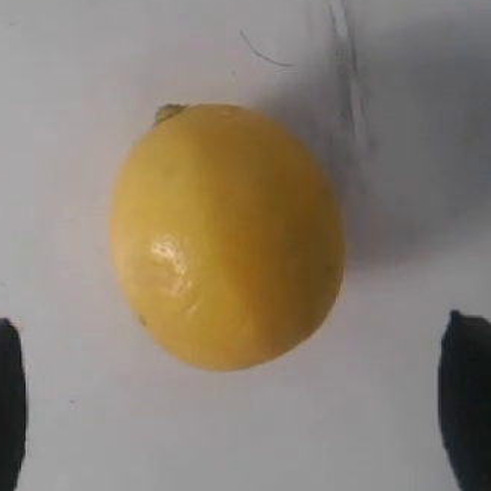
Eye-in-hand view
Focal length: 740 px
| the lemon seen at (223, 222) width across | 2.2 inches |
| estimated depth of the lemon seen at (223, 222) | 6.4 inches |
